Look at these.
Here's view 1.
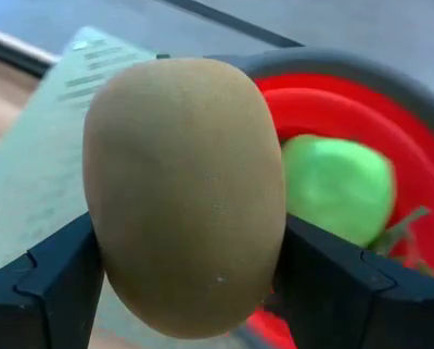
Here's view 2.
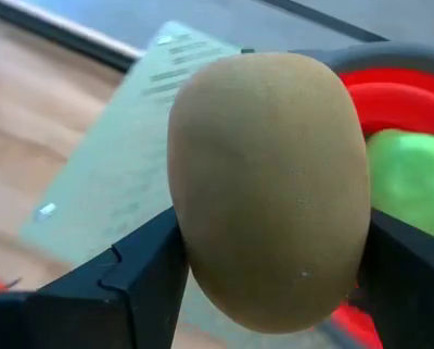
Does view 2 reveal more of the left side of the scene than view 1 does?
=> yes
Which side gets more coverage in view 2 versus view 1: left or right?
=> left
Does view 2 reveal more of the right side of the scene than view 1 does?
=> no
